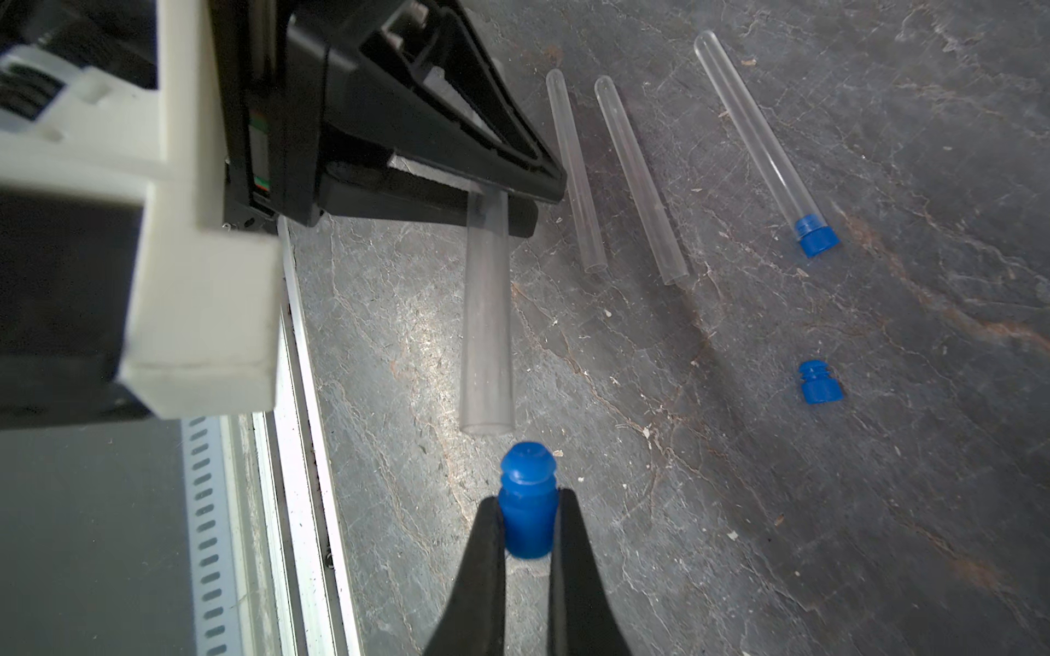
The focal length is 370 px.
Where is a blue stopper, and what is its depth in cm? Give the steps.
Position in the image: (530, 484)
Edge pixels: (498, 500), (558, 500)
Span in the image = 558 − 498 = 60 px
True span ≈ 1.4 cm
Distance = focal length × true span / span in the image = 370 × 1.4 / 60 = 8.6 cm
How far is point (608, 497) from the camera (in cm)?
21.7
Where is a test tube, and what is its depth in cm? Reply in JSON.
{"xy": [818, 238], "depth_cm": 20.7}
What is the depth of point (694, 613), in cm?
19.6
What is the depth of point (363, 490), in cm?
25.4
